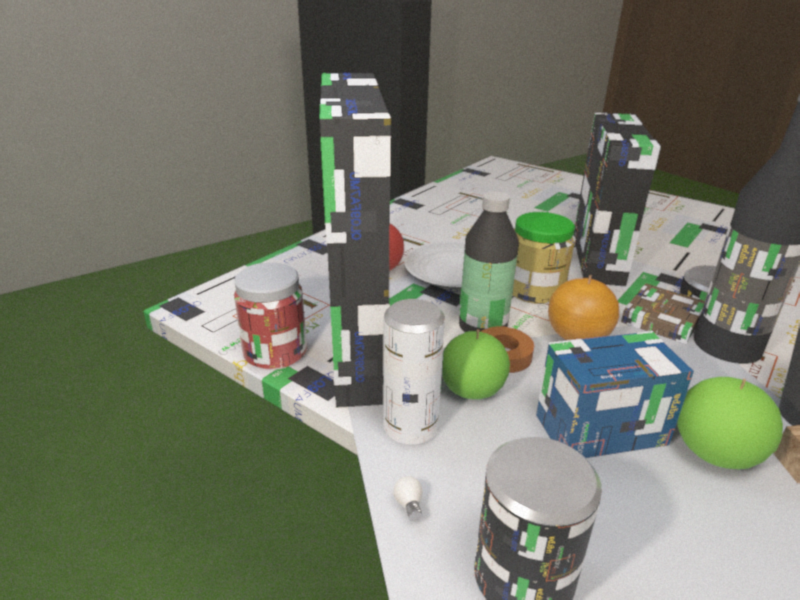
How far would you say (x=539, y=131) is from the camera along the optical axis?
400.0 centimetres

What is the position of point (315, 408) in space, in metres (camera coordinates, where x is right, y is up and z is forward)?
(-0.086, -0.111, 0.595)

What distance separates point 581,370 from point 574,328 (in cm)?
16.5

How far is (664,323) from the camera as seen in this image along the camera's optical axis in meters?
0.708

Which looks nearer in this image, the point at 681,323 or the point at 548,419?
the point at 548,419

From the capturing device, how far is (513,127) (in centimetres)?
383.7

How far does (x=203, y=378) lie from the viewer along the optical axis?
1.995 metres

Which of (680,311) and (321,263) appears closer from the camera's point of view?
(680,311)

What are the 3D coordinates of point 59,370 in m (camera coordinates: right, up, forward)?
(-1.184, -0.245, 2.022)

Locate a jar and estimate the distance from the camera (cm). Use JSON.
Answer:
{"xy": [270, 315], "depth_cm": 60.8}

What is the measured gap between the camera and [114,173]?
2.530 m

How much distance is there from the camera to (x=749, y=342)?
2.150ft

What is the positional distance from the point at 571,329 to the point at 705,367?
0.519 ft

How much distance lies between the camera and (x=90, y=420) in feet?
5.931

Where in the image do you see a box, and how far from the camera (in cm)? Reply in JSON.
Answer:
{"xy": [613, 196], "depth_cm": 76.6}

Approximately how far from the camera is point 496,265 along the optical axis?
0.659m

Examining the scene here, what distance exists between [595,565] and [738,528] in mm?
132

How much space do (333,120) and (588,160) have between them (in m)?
0.566

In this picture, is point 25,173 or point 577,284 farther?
point 25,173
